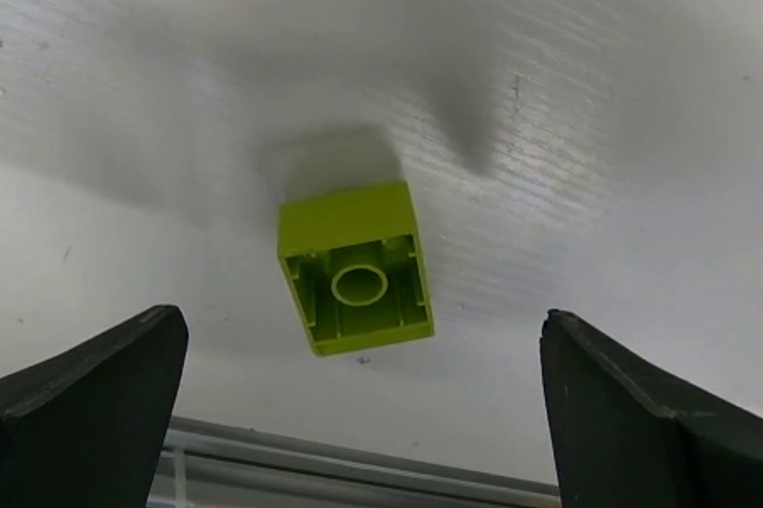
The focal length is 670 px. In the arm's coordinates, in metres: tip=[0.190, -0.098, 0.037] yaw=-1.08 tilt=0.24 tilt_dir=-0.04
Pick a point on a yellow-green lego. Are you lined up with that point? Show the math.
Yellow-green lego: at (350, 254)
Spot straight below the gripper: (347, 294)
Gap right in the picture ≈ 0.002 m
Gap up in the picture ≈ 0.009 m
Picture right, in the arm's axes = (cos(yaw), sin(yaw)) = (cos(-1.08), sin(-1.08)) = (0.471, -0.882)
Picture up, in the arm's axes = (-sin(yaw), cos(yaw)) = (0.882, 0.471)
Move = gap right * picture right + gap up * picture up = 0.002 * (0.471, -0.882) + 0.009 * (0.882, 0.471) = (0.009, 0.002) m
New position = tip + move = (0.190, -0.098) + (0.009, 0.002) = (0.199, -0.096) m
Length of the move = sqrt(0.009^2 + 0.002^2) = 0.009 m
Lined up (within 0.02 m)? 0.009 < 0.02, so yes
